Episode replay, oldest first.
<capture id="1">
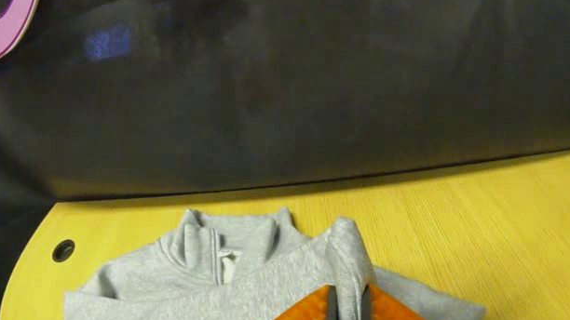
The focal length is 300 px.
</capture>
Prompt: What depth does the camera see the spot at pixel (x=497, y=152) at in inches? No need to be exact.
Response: Maybe 15 inches.

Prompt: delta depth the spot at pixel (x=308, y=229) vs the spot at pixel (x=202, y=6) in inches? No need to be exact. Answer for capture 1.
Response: by 4 inches

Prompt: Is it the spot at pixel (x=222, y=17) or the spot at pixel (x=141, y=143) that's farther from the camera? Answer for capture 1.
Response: That's the spot at pixel (x=141, y=143).

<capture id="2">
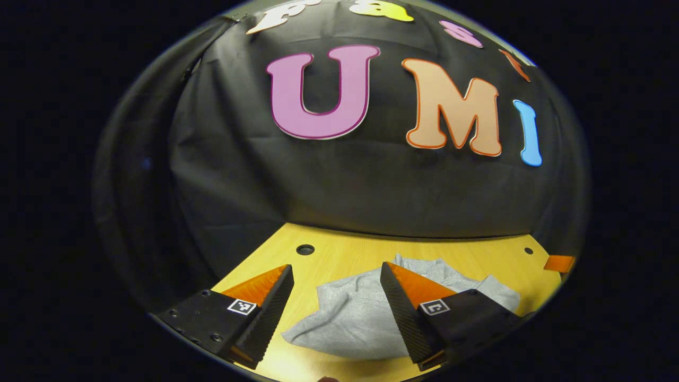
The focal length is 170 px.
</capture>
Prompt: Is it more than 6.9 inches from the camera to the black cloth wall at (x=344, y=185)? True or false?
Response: true

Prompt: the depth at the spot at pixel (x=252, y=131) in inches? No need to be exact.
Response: Somewhere near 15 inches.

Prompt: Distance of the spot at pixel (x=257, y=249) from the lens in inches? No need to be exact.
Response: Roughly 17 inches.

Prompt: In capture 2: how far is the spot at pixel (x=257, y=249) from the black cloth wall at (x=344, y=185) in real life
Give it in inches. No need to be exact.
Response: My estimate is 13 inches.

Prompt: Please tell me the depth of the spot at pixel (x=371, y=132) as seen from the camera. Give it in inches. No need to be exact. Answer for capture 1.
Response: 14 inches.

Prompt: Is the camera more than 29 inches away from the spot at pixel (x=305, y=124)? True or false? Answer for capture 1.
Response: false

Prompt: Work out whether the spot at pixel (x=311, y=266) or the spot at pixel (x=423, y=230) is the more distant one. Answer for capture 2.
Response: The spot at pixel (x=423, y=230), by depth.

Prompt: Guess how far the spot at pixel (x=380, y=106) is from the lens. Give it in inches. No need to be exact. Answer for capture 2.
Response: Depth: 12 inches.

